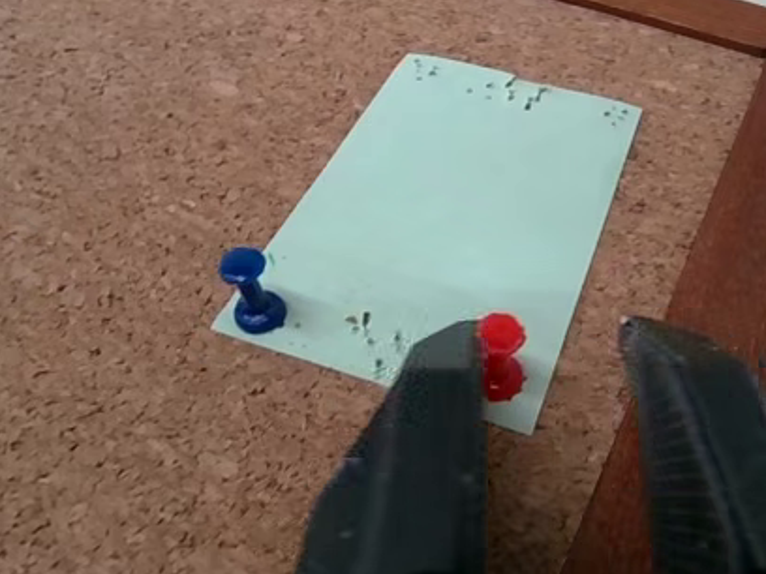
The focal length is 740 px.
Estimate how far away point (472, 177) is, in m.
0.13
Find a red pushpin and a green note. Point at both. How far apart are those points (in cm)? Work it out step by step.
Red pushpin: at (502, 355), depth ≈ 10.0 cm
Green note: at (460, 226), depth ≈ 12.3 cm
Offset across the image ≈ 2.0 cm
Depth offset = 12.3 − 10.0 = 2.3 cm
Straight-line distance = √(offset across the image² + depth offset²) = √(2.0² + 2.3²) = 3.0 cm
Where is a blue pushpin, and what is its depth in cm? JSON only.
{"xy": [248, 291], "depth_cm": 10.4}
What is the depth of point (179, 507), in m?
0.09
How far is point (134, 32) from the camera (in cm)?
15.5
